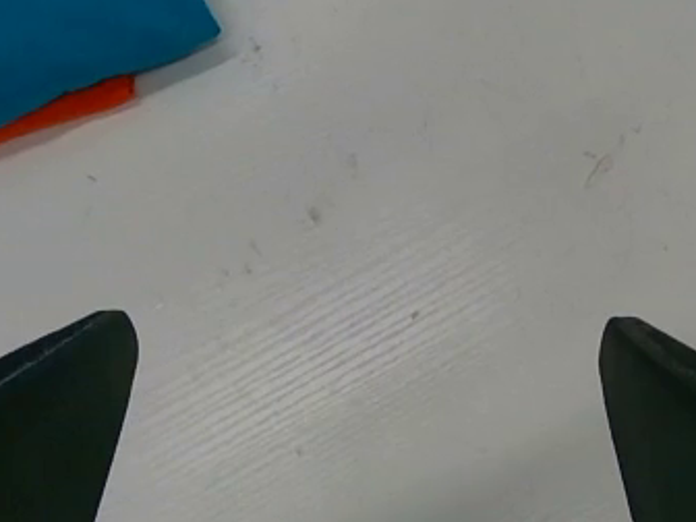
distance from camera to the point at x=475, y=233? Roughly is fine. Write numbers in words.

Thirty-five centimetres.

distance from camera to the point at x=98, y=349? Roughly is fine. Write numbers in words.

Fourteen centimetres.

distance from camera to the point at x=175, y=177? Roughly is fine. Write numbers in words.

Thirty-seven centimetres.

distance from camera to the point at x=293, y=230? Roughly is fine. Write numbers in words.

Thirty-six centimetres.

distance from camera to the point at x=220, y=284? Roughly is fine. Write numbers in words.

Thirty-six centimetres.

distance from camera to the point at x=249, y=114? Roughly is fine. Write numbers in words.

Thirty-seven centimetres.

How much is the distance from the point at x=98, y=349 to the point at x=568, y=25? Roughly is fine. Write numbers in words.

Thirty centimetres.

Quick one: depth of the point at x=568, y=25? Roughly is fine. Write numbers in words.

Thirty-seven centimetres.

